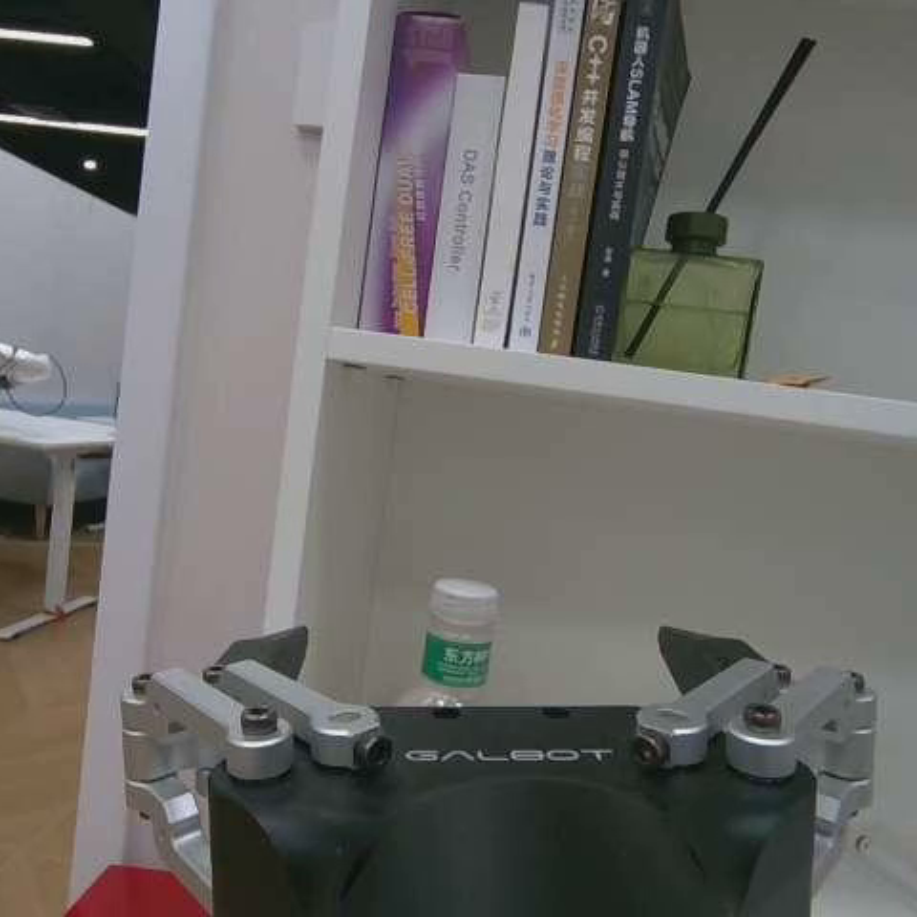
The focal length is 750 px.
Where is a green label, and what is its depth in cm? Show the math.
Pixel: (453, 663)
Endpoints: (424, 657), (489, 667)
Size in pixels = sqrt((489 - 424)^2 + (667 - 657)^2) = 66 px
Actual size: about 3.9 cm
Distance from the camera = focal length * actual size / size in pixels = 750 * 3.9 / 66 = 44.3 cm
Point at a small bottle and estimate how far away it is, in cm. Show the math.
Pixel: (463, 602)
Endpoints: (425, 639), (489, 658)
Size in pixels = sqrt((489 - 425)^2 + (658 - 639)^2) = 67 px
Actual size: about 4.0 cm
Distance from the camera = focal length * actual size / size in pixels = 750 * 4.0 / 67 = 44.8 cm
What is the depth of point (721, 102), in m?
0.608
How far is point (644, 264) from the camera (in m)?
0.503
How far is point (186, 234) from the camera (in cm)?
66.9
